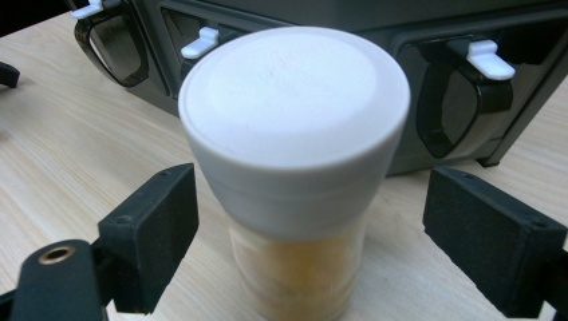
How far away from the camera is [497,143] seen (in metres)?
0.179

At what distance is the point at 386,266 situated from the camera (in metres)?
0.159

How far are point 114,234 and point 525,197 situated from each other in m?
0.220

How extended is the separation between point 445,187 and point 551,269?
30 mm

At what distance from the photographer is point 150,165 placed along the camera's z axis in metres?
0.224

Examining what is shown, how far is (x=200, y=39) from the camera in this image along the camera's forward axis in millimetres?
144

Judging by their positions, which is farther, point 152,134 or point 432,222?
point 152,134

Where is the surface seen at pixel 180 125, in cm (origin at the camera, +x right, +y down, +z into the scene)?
(-8.9, -3.1, 25.2)

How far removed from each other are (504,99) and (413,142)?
0.055m

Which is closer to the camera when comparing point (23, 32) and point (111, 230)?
point (111, 230)

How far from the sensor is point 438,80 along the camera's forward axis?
0.135 meters

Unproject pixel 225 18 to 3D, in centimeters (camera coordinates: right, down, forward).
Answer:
(-2.7, -6.8, 13.7)

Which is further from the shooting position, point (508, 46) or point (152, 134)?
point (152, 134)

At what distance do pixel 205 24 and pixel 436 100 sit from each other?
0.121 m

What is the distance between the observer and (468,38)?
12.2cm

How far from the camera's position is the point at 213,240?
18.4 cm

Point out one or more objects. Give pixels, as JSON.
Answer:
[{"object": "jar", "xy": [295, 134]}]

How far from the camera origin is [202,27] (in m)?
0.150
